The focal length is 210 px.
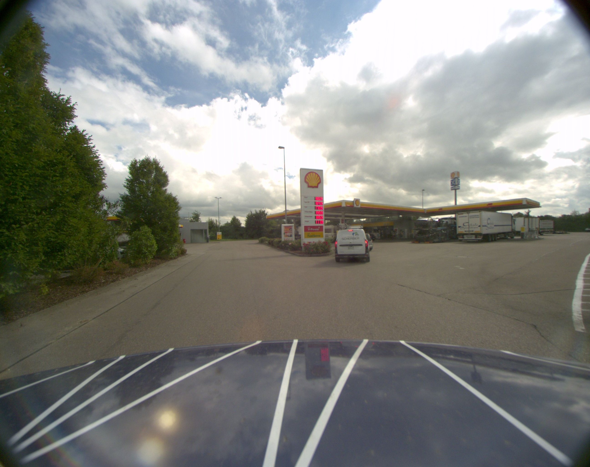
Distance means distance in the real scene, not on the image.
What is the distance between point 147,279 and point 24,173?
19.3ft

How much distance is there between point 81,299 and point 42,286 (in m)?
1.97

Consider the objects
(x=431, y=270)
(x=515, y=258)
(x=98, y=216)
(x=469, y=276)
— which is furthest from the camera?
(x=515, y=258)

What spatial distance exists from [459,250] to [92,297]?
21.4 metres

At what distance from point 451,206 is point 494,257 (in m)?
28.0

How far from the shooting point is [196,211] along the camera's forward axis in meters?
62.3

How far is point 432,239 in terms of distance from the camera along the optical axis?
27421mm

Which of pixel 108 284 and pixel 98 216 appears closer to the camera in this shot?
pixel 98 216

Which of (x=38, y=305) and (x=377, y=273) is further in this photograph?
(x=377, y=273)

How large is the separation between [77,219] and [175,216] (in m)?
8.54

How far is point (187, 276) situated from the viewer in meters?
8.51

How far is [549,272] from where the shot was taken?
7938mm

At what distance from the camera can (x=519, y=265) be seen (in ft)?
31.2

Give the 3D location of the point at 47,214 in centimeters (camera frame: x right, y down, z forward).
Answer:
(-443, -39, 370)

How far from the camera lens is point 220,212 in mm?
58894

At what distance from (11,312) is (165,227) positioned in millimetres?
8099

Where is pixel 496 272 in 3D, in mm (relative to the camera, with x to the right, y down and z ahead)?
(7800, 1435, 8082)

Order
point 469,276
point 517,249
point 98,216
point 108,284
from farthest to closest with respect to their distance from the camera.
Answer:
point 517,249 > point 469,276 > point 108,284 > point 98,216

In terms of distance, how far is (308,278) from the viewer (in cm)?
792

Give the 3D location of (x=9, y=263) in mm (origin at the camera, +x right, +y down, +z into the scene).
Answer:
(-4113, 396, 2972)

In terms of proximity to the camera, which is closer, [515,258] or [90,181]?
[90,181]

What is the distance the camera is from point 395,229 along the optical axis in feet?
142

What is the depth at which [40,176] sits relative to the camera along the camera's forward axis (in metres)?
3.51
